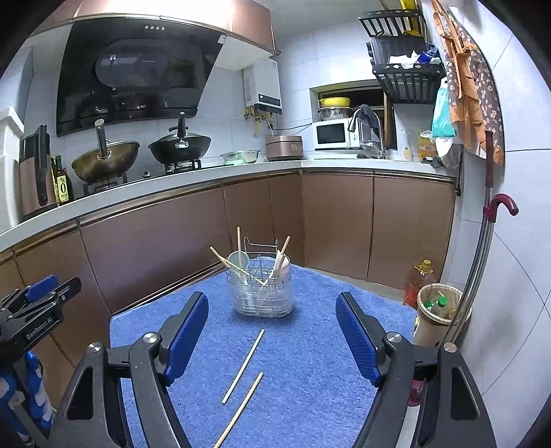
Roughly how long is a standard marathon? A standard marathon is about 42.2 kilometres long.
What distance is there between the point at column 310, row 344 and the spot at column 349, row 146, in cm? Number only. 149.0
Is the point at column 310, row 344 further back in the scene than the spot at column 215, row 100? No.
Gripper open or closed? It's open.
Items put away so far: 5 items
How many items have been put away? So far, 5 items have been put away.
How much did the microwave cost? The photo doesn't show what the microwave cost, so I can't tell.
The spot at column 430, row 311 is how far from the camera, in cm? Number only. 60.6
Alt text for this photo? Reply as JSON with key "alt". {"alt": "Kitchen with brown cabinets, two pans near the counter's edge and a wire basket on a blue surface, seen past black gripper fingers"}
